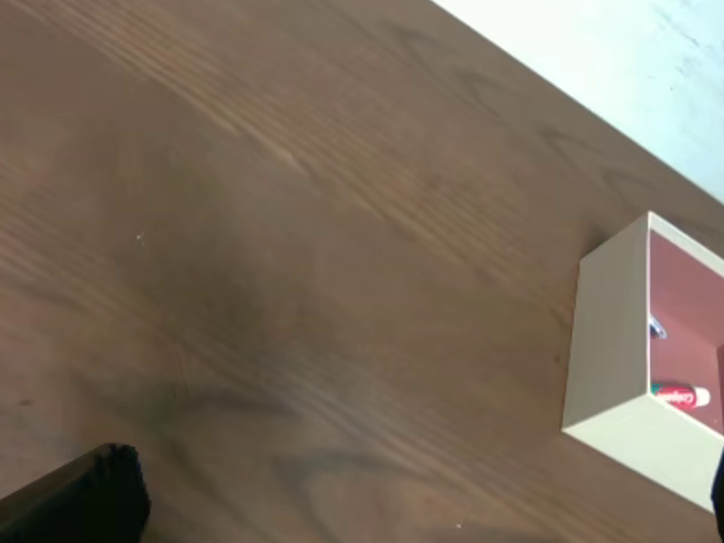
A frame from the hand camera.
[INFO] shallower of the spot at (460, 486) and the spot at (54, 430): The spot at (54, 430).
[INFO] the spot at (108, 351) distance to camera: 0.358 meters.
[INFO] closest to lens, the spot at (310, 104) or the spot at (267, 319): The spot at (267, 319).
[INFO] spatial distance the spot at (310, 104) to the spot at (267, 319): 0.210 meters.
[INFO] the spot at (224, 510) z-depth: 0.343 meters.
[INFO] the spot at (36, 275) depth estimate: 0.362 meters.
